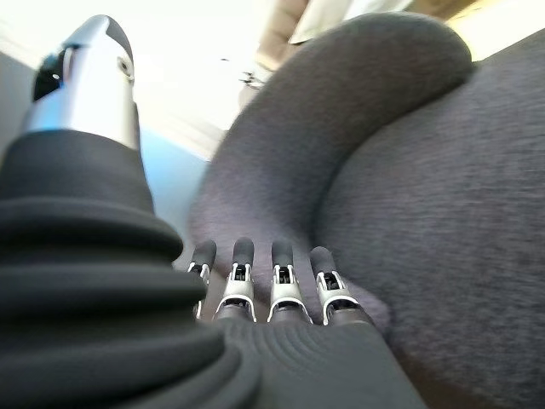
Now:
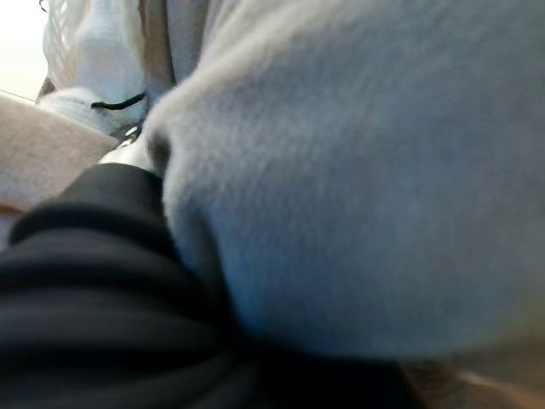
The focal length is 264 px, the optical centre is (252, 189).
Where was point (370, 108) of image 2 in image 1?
out of view
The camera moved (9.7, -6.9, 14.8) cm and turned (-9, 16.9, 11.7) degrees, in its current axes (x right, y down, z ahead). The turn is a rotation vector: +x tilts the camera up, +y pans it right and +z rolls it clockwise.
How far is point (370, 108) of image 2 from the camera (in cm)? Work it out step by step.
Same point in image 1: out of view, so can't triangulate
Estimated depth ≈ 4.7 cm
